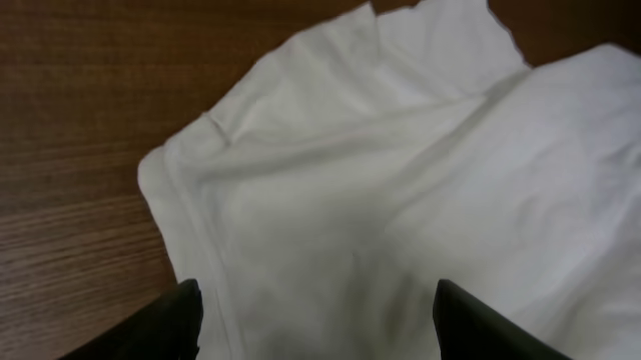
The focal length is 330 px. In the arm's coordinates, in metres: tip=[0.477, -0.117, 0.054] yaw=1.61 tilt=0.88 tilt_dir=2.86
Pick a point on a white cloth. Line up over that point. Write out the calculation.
White cloth: at (399, 163)
Going straight down, the gripper lands at: (270, 297)
Offset right in the image: about 0.076 m
Offset up in the image: about 0.080 m
Image right, in the arm's axes = (cos(yaw), sin(yaw)) = (cos(1.61), sin(1.61)) = (-0.039, 0.999)
Image up, in the arm's axes = (-sin(yaw), cos(yaw)) = (-0.999, -0.039)
Move = offset right * image right + offset up * image up = 0.076 * (-0.039, 0.999) + 0.080 * (-0.999, -0.039) = (-0.083, 0.073) m
New position = tip + move = (0.477, -0.117) + (-0.083, 0.073) = (0.394, -0.044) m
Length of the move = sqrt((-0.083)^2 + 0.073^2) = 0.111 m
Lined up to begin with (within 0.02 m)? 0.111 >= 0.02, so no
